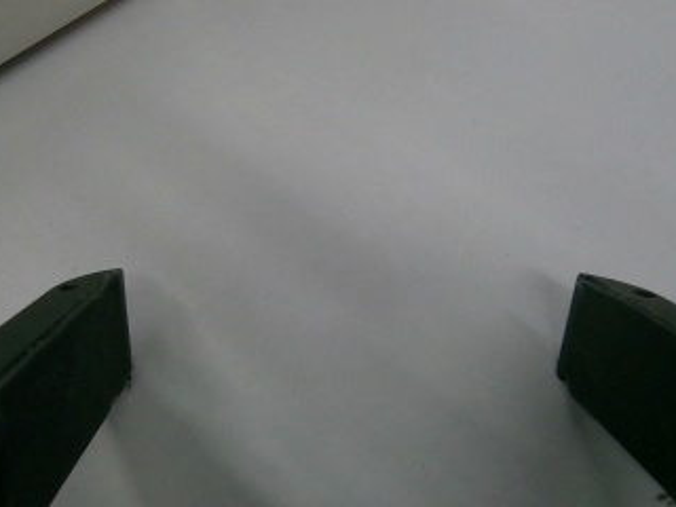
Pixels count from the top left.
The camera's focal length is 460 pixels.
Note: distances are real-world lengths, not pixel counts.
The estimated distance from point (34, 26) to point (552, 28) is one hundred fifty-eight millimetres.
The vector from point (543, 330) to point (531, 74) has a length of eighty millimetres.
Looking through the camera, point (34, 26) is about one hundred twenty-four millimetres away.
